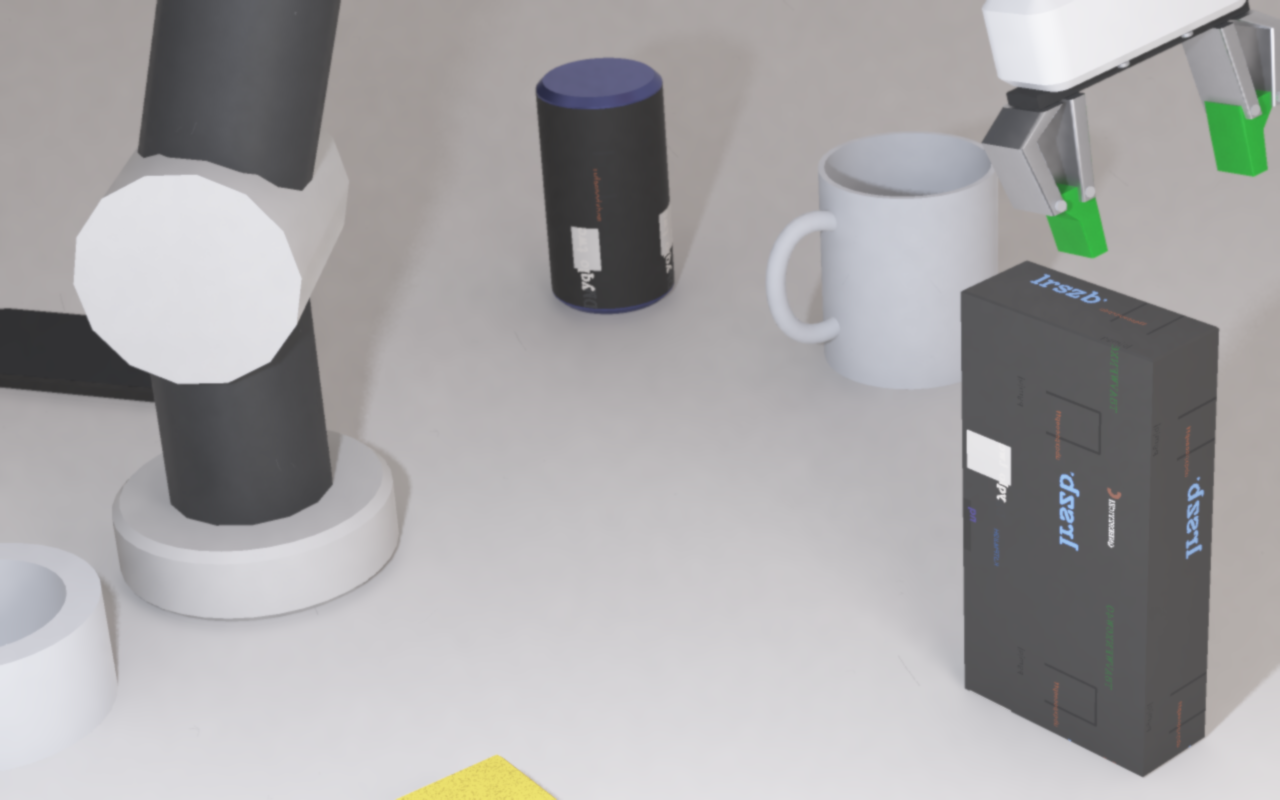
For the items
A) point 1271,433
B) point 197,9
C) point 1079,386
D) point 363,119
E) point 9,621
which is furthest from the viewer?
point 363,119

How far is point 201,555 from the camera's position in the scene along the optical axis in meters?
1.207

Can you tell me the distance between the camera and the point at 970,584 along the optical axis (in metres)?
1.112

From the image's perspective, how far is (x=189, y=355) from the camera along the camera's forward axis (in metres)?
1.172

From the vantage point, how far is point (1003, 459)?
1.072 meters

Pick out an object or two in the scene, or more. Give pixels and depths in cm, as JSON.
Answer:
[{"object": "can", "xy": [606, 184], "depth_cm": 144.3}, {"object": "box", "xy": [1088, 511], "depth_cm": 104.7}]

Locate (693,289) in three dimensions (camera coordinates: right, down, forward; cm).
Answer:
(2.9, -5.9, 150.3)

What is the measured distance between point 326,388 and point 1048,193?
0.456m

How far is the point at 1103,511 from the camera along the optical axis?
104.1 centimetres

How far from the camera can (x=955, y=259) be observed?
4.445ft

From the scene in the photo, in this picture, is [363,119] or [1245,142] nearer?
[1245,142]

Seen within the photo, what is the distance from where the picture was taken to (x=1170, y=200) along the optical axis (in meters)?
1.571

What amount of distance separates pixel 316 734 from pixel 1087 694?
12.18 inches

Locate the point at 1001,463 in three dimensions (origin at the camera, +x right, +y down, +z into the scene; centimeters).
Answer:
(13.8, 2.4, 107.4)

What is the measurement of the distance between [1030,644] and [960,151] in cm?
37.6

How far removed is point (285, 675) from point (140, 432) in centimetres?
25.3

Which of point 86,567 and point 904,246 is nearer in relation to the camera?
point 86,567

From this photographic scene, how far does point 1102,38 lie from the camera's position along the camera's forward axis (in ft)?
3.595
